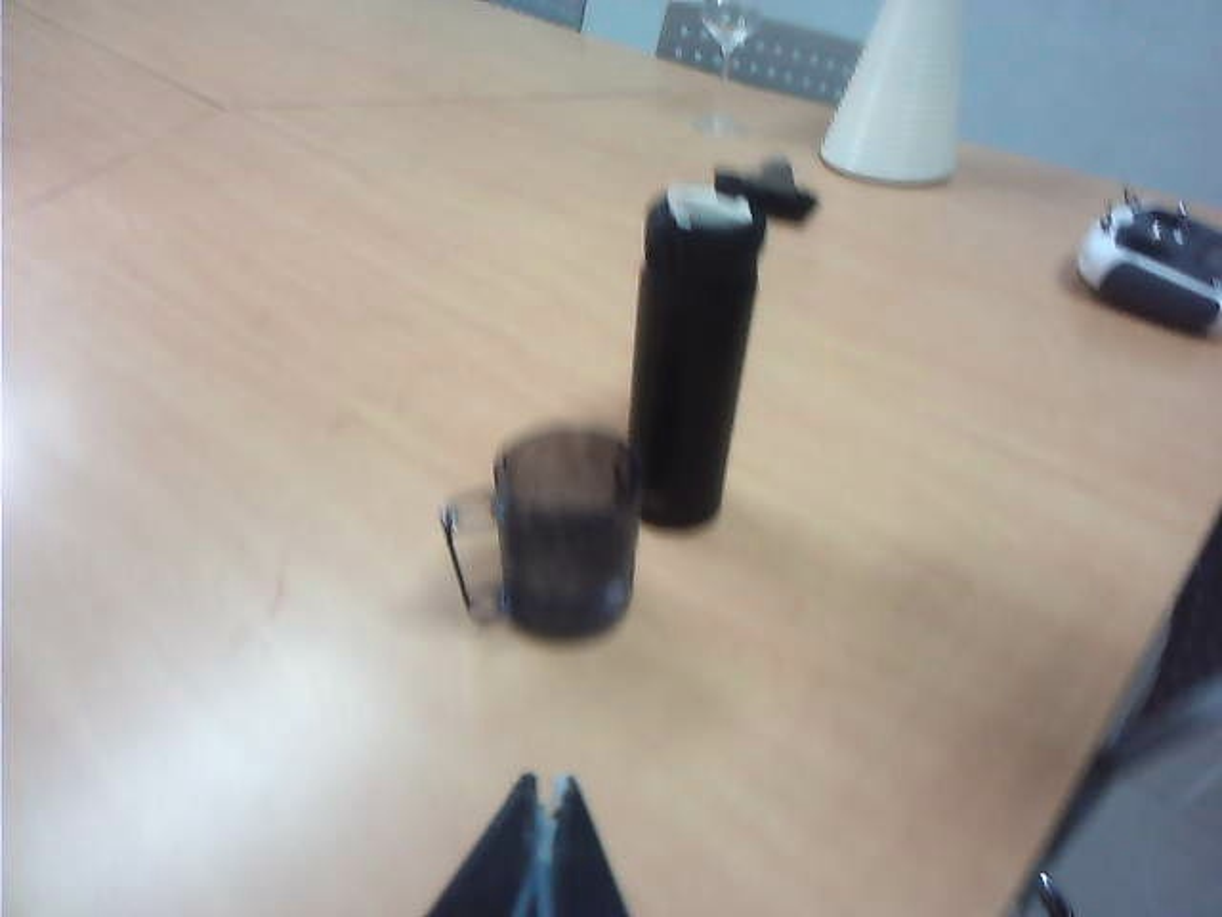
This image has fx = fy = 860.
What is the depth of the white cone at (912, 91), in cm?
98.3
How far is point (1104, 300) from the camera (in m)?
0.823
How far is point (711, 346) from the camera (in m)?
0.464
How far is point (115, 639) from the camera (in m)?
0.456
